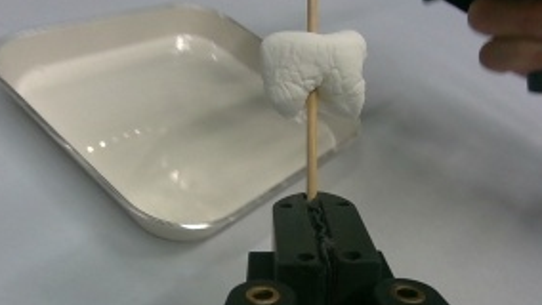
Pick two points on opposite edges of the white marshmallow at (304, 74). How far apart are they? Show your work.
Physical size ≈ 2.8 cm
Edge pixels: (262, 74), (361, 74)
Size in pixels = 361 - 262 = 99 px
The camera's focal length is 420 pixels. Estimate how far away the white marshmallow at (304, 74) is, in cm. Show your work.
Depth = focal length × physical size / size in pixels = 420 × 2.8 / 99 = 11.9 cm
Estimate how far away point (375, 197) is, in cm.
22.7
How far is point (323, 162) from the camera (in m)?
0.23
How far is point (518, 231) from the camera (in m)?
0.24
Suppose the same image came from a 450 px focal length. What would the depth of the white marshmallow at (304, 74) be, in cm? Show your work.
Depth = focal length × physical size / size in pixels = 450 × 2.8 / 99 = 12.7 cm
